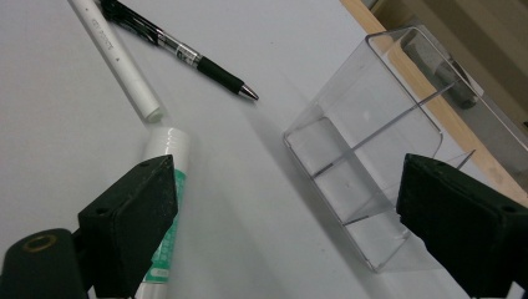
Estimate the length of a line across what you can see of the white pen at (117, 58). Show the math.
True span ≈ 1.5 cm
Edge pixels: (108, 64), (126, 53)
Span in pixels = √((126 − 108)² + (64 − 53)²) = 21 px
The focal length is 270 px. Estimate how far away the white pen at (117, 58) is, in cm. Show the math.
Distance from the camera = focal length × true span / span in pixels = 270 × 1.5 / 21 = 19.3 cm
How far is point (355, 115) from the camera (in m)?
0.159
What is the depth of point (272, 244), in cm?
17.6
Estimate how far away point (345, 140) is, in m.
0.174
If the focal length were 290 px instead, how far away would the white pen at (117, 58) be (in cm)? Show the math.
Distance from the camera = focal length × true span / span in pixels = 290 × 1.5 / 21 = 20.7 cm
